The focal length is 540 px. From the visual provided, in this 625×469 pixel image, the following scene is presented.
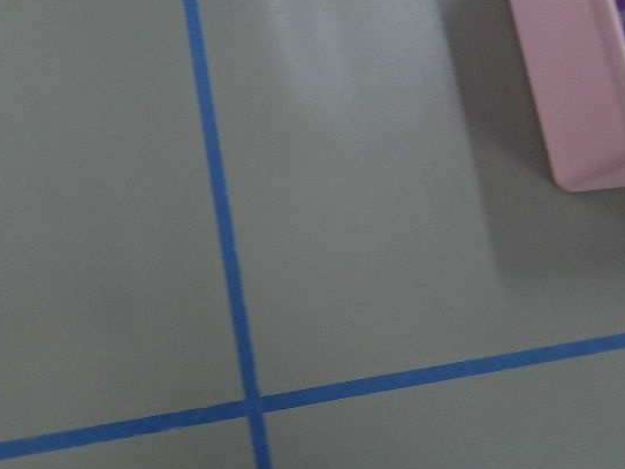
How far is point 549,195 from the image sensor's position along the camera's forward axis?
0.385 metres

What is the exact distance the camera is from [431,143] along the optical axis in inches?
15.01

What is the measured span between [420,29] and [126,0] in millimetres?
213

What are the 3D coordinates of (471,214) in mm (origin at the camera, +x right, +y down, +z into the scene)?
(110, -13, 373)

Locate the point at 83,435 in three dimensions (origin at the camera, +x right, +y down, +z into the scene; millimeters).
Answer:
(-136, 119, 313)

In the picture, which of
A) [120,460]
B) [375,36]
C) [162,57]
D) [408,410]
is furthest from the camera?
[375,36]

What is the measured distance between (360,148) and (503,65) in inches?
5.13

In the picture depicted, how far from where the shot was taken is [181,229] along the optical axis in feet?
1.134

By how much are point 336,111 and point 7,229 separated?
0.752ft

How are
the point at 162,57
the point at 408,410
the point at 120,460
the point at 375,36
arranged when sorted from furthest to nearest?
the point at 375,36
the point at 162,57
the point at 408,410
the point at 120,460

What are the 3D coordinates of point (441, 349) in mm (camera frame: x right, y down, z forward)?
(84, 75, 350)

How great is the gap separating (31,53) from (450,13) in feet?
0.985

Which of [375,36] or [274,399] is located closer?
[274,399]

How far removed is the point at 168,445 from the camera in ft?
1.041

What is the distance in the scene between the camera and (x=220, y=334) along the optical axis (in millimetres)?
335

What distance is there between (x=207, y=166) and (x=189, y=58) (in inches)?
3.14

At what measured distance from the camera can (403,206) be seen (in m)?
0.368

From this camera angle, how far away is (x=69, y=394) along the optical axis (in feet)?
1.038

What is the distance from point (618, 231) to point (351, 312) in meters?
0.203

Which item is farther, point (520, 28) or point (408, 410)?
point (520, 28)

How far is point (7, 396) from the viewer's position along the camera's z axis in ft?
1.023

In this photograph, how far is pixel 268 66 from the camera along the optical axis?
1.242 feet

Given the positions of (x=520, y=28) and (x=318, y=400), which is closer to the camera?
(x=318, y=400)
